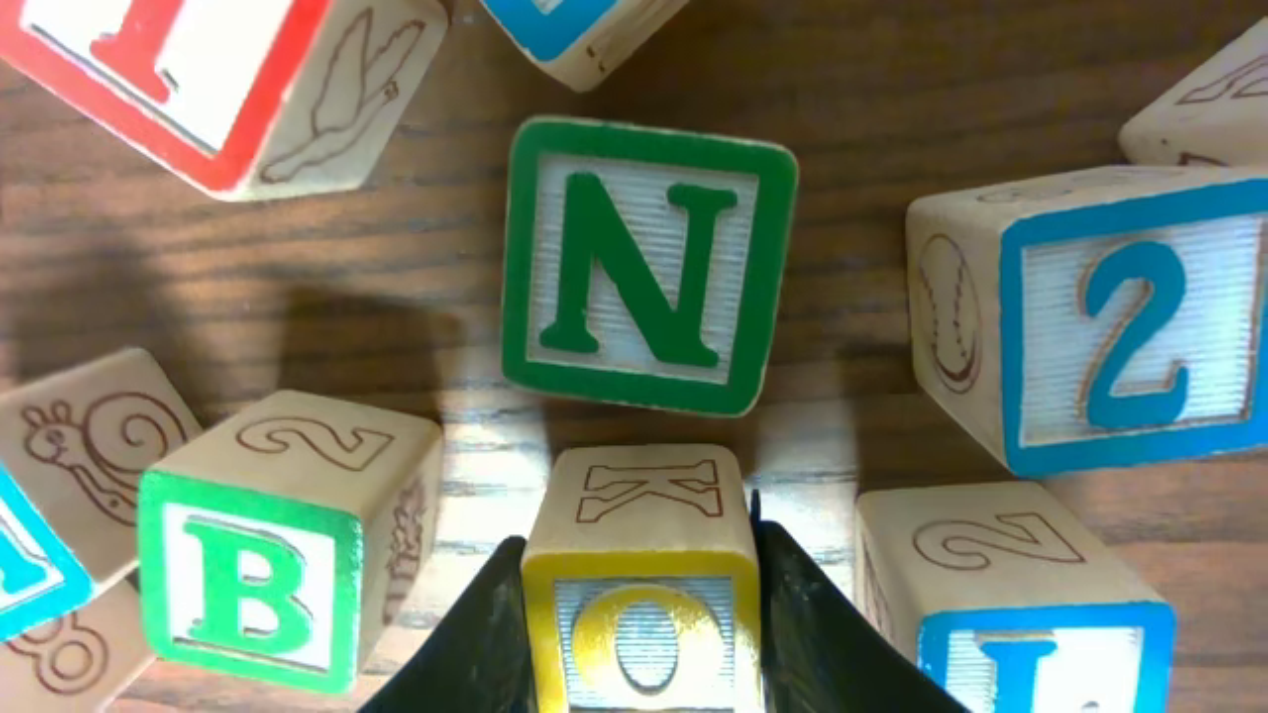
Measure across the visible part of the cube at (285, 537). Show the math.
Actual size ≈ 4.0 cm
Edge pixels: (140, 506), (421, 566)
Apparent size = √((421 - 140)² + (566 - 506)²) = 287 px
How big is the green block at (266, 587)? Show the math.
Actual size ≈ 2.9 cm
Edge pixels: (140, 561), (359, 607)
Apparent size = √((359 - 140)² + (607 - 561)²) = 224 px
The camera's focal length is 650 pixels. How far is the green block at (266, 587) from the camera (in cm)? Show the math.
Distance from the camera = focal length × actual size / apparent size = 650 × 2.9 / 224 = 8.4 cm
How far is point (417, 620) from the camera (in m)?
0.12
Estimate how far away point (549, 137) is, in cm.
6.5
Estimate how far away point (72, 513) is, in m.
0.09
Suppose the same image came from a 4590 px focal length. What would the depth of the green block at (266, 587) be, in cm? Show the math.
Distance from the camera = focal length × actual size / apparent size = 4590 × 2.9 / 224 = 59.4 cm
